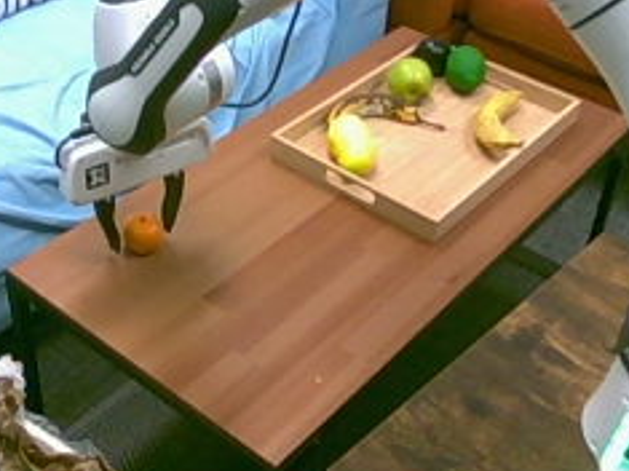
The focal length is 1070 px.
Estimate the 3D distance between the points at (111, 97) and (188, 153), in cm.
25.4
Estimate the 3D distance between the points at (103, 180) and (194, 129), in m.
0.131
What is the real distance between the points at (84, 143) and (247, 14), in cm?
33.5
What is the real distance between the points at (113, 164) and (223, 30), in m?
0.329
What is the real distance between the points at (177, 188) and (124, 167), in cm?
9.9
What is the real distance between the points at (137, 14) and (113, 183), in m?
0.227
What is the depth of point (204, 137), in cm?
133.3
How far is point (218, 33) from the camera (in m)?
1.011
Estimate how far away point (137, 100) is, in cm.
108.3
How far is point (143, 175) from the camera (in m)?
1.310
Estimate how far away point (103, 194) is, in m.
1.289
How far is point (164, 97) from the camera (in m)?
1.070
